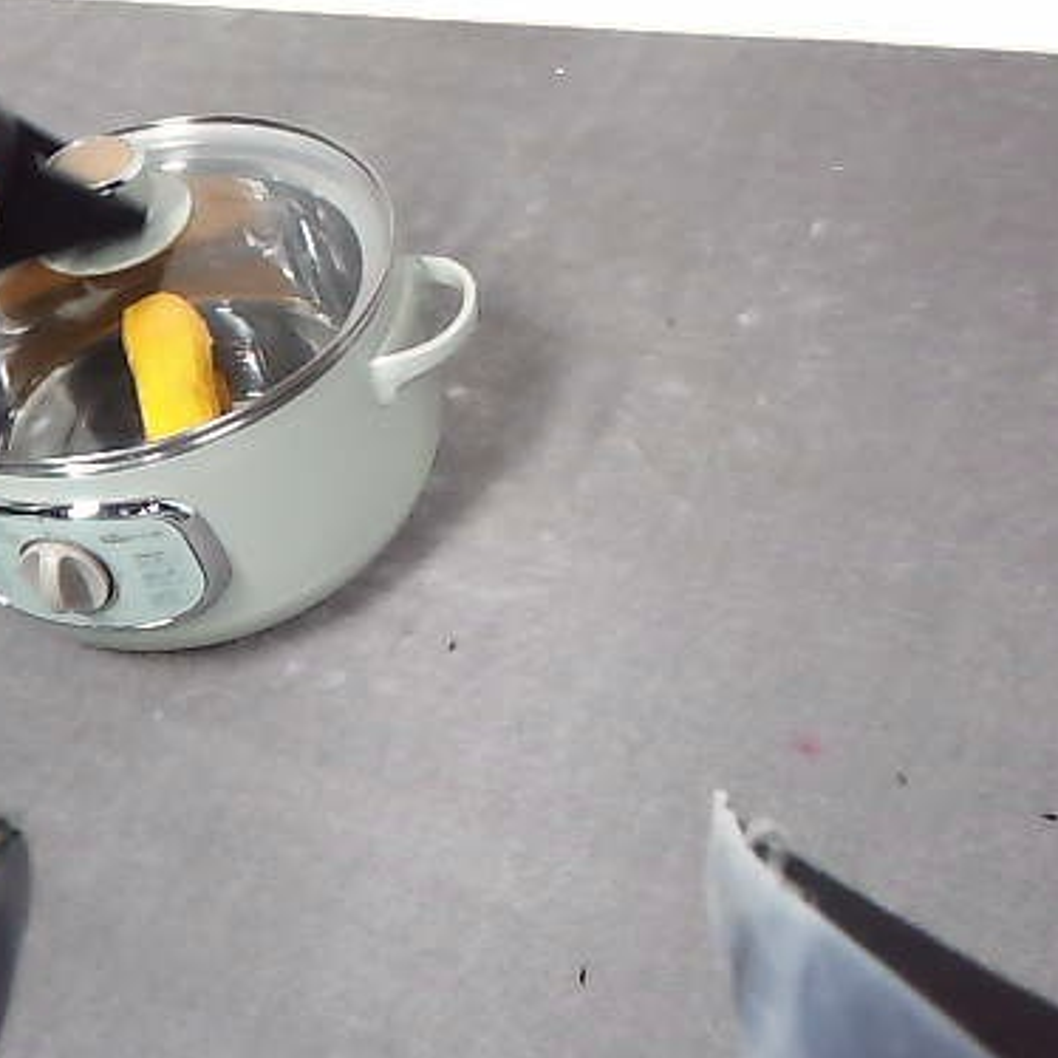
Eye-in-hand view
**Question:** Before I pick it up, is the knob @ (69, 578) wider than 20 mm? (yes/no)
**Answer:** yes

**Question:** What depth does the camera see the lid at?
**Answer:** 605 mm

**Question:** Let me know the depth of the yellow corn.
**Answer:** 592 mm

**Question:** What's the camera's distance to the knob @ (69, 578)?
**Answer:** 514 mm

